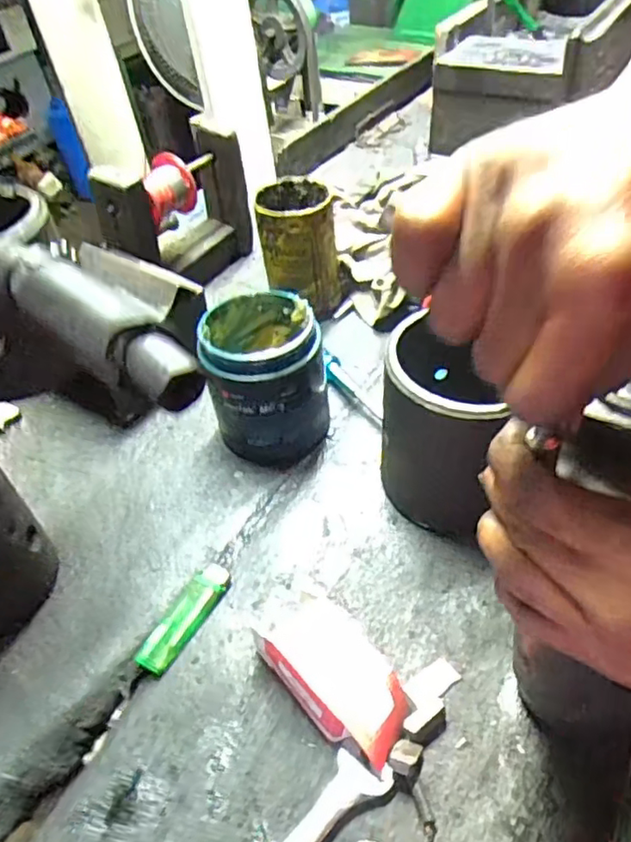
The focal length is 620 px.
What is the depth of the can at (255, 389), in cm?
48.7
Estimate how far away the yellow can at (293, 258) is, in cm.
59.9
